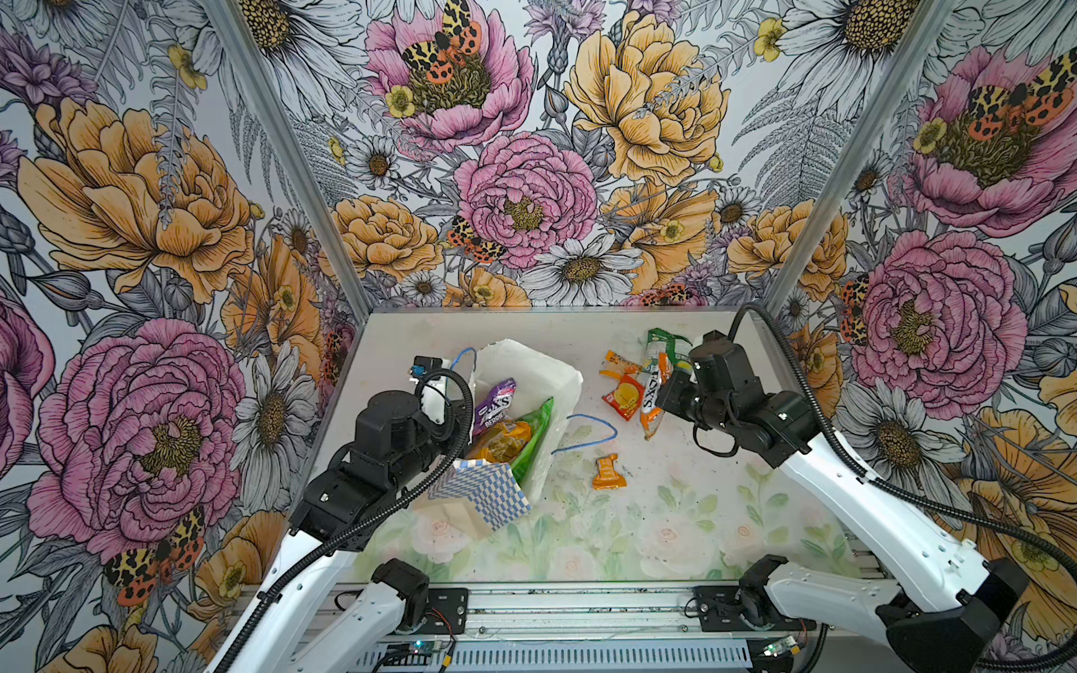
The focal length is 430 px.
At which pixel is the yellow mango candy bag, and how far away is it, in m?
(507, 438), 0.839 m
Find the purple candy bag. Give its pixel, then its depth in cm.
(494, 406), 86.8 cm
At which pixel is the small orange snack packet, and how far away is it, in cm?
(606, 477), 90.5 cm
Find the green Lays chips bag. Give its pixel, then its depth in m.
(539, 420), 0.841 m
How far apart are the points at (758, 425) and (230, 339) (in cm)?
84.7
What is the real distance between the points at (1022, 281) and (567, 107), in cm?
79.4
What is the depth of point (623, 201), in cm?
101.5
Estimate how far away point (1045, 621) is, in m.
0.591
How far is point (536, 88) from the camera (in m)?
0.832
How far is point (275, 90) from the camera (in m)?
0.814
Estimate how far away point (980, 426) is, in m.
0.678
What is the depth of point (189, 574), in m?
0.658
